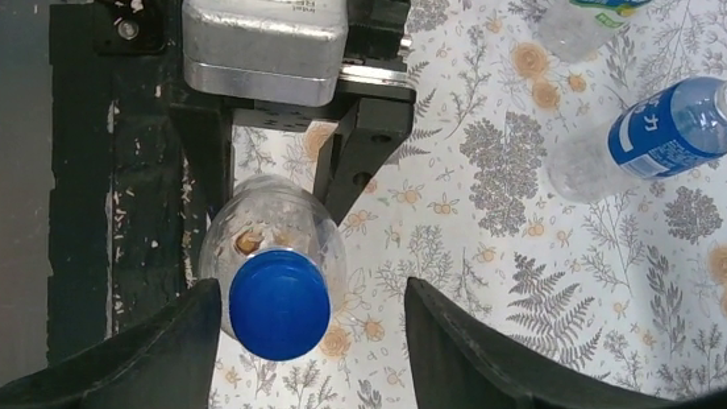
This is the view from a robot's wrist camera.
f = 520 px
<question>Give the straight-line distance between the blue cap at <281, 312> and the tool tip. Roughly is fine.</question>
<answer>1 cm</answer>
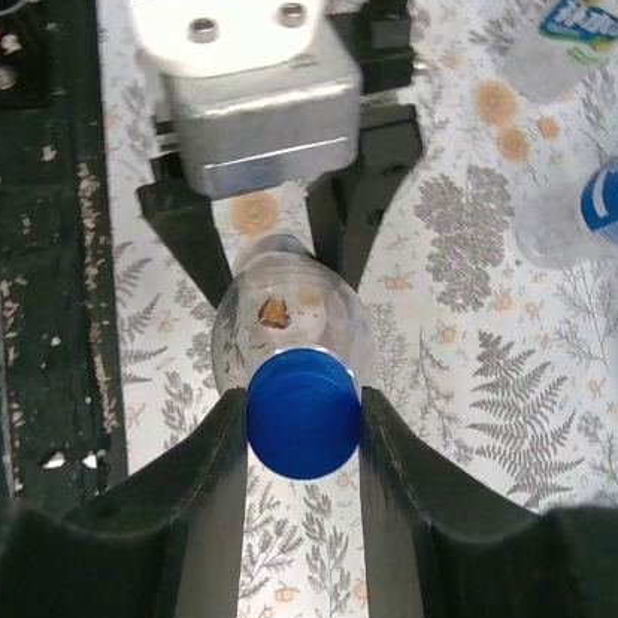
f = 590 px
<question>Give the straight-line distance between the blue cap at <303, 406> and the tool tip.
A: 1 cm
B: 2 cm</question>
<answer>A</answer>
